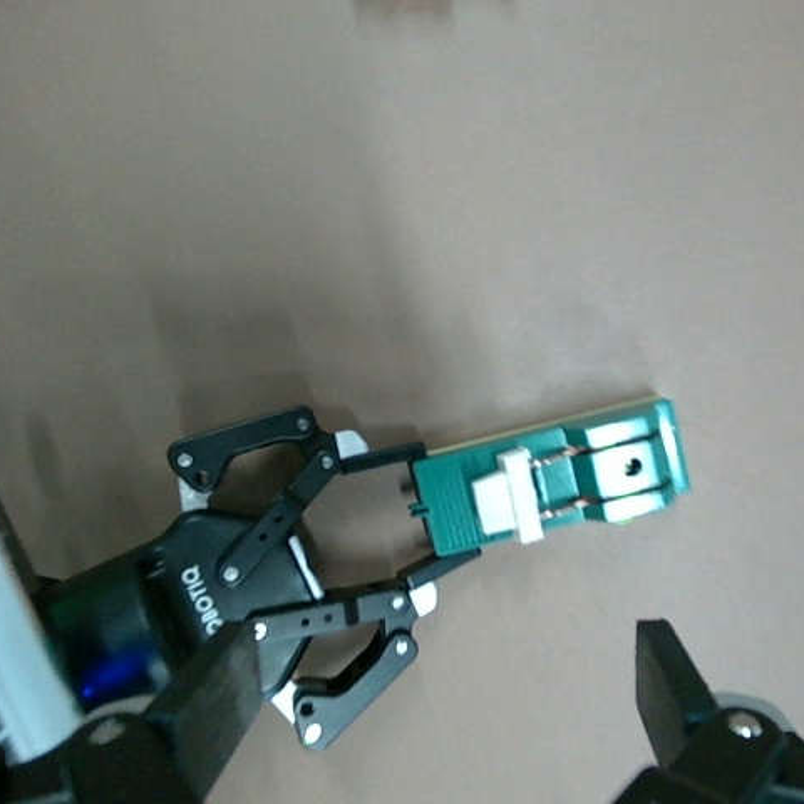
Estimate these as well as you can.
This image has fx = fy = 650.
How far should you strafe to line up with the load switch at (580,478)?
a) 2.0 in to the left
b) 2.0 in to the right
b
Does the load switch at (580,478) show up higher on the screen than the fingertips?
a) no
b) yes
b
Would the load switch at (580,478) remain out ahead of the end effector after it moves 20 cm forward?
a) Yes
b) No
b
